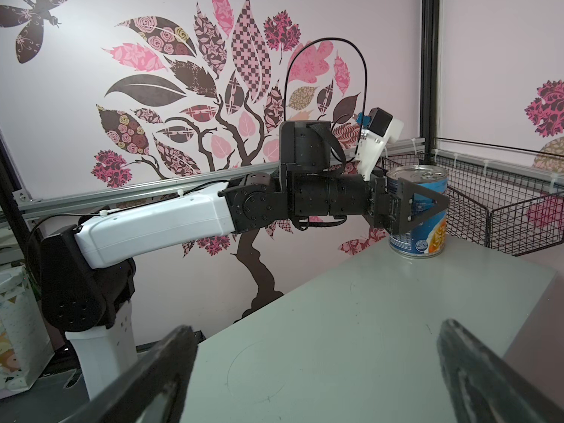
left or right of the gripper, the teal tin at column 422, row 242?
right
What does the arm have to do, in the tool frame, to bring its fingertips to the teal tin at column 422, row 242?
right by 15.6 cm / down by 13.6 cm / forward by 22.7 cm
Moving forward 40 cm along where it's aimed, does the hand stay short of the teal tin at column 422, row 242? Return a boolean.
false
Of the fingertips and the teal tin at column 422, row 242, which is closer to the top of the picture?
the teal tin at column 422, row 242
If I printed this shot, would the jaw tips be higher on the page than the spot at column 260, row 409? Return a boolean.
true
